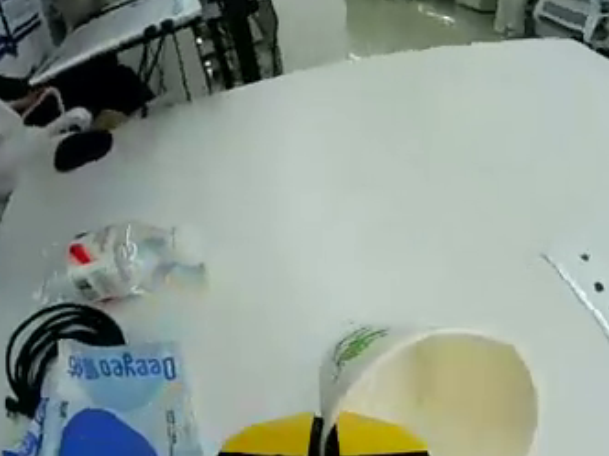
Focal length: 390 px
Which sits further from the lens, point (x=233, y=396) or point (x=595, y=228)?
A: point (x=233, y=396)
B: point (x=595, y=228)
B
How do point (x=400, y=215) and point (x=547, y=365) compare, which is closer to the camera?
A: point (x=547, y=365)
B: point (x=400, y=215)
A
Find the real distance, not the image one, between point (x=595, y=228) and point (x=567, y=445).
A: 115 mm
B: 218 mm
B
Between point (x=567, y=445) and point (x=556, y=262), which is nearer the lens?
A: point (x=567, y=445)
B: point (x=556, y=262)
A
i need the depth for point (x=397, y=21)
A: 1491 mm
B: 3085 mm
B
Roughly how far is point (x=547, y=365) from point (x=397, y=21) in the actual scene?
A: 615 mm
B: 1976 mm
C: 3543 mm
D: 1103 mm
C
